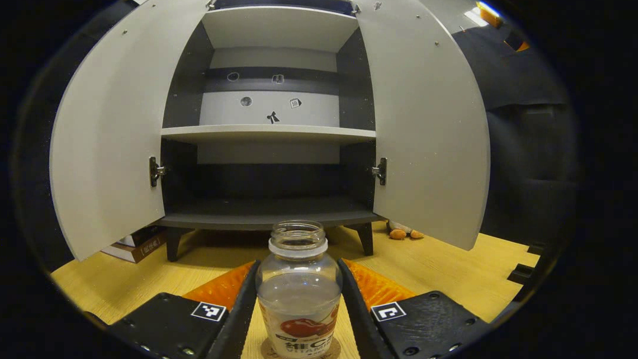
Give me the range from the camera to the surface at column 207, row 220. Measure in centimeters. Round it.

34

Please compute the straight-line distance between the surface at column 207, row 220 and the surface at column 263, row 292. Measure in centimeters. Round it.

30

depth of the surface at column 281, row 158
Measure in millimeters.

595

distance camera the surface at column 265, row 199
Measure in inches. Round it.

22

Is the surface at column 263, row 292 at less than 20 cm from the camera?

Yes.

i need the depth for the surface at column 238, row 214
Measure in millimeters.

401

